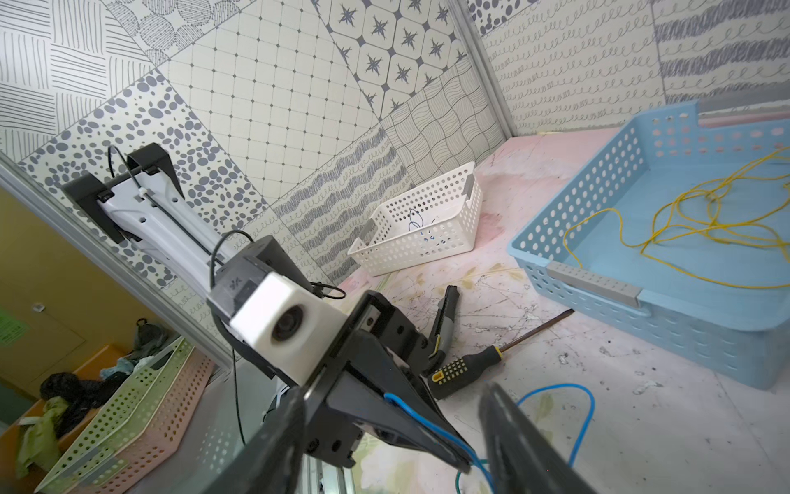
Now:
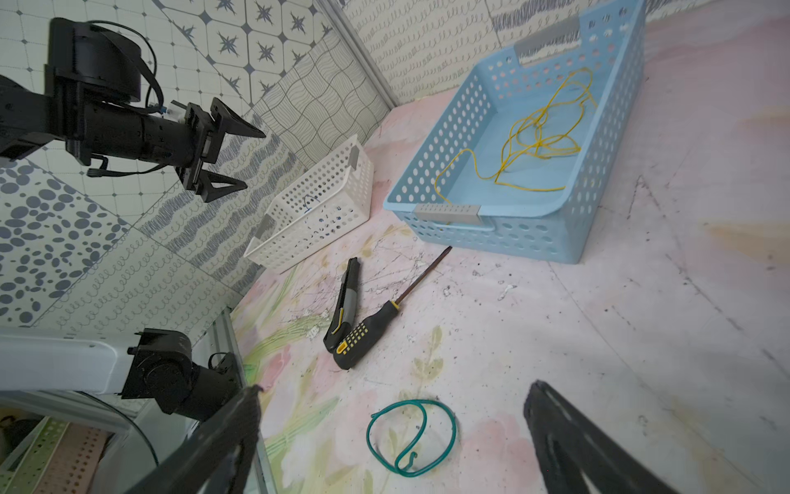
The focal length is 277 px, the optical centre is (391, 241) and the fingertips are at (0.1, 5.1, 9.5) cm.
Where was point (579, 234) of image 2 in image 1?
[777, 356]
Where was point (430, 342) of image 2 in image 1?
[537, 408]
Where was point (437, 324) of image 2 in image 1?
[548, 392]
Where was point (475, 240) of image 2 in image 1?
[613, 316]
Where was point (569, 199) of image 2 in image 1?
[784, 320]
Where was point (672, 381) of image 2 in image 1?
out of view
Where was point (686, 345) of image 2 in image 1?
out of view
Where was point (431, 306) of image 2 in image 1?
[541, 368]
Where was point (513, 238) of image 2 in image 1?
[672, 333]
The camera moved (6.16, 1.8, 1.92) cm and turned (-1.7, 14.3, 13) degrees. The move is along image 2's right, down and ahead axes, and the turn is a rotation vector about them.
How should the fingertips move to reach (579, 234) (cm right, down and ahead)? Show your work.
Same point in image 1: (777, 356)
Lens distortion: small
With the camera's turn undone = (777, 356) rotated by (1.7, -14.3, -13) degrees = (632, 259)
Disparity in x = 632 - 579 = 53 px
Pixels from centre = 632 - 391 = 241 px
Depth = (focal length * move right - pixels from centre * move ahead) / disparity = (277 * 6.16 - 241 * 1.92) / 53 = (1706.32 - 462.72) / 53 = 1243.6 / 53 = 23.5 cm
Right of the camera = (x - centre x) * depth / focal length = (579 - 391) * 23.5 / 277 = 15.9 cm
Down from the camera = (y - centre y) * depth / focal length = (234 - 241) * 23.5 / 277 = -0.6 cm
Offset = (right, down, depth) - fingertips = (15.9, -0.6, 23.5) - (0.1, 5.1, 9.5) = (15.8, -5.7, 14.0) cm
If I closed now, would that point be between the fingertips? no
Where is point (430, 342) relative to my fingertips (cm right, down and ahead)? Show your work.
Same point in image 1: (537, 408)
Lens distortion: small
With the camera's turn undone = (537, 408) rotated by (1.7, -14.3, -13) degrees = (484, 355)
Disparity in x = 484 - 430 = 54 px
Pixels from centre = 484 - 391 = 93 px
Depth = (focal length * move right - pixels from centre * move ahead) / disparity = (277 * 6.16 - 93 * 1.92) / 54 = (1706.32 - 178.56) / 54 = 1527.76 / 54 = 28.3 cm
Right of the camera ~ 4.0 cm
Down from the camera ~ 9.6 cm
Offset = (right, down, depth) - fingertips = (4.0, 9.6, 28.3) - (0.1, 5.1, 9.5) = (3.9, 4.5, 18.8) cm
If I closed now, would that point be between the fingertips? no
